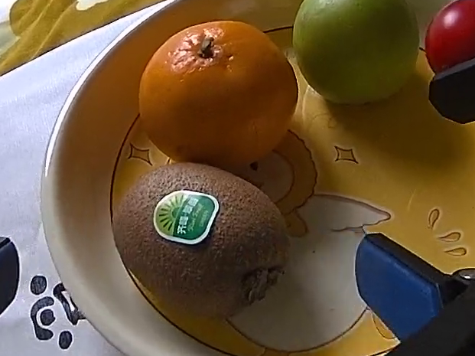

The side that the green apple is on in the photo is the right.
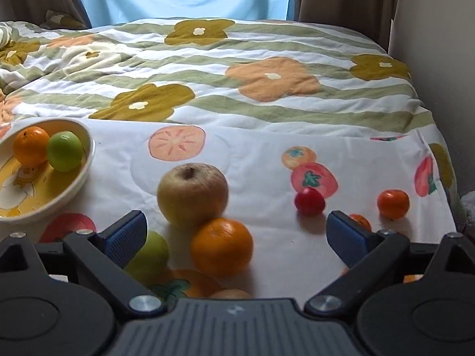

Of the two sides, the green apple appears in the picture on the left.
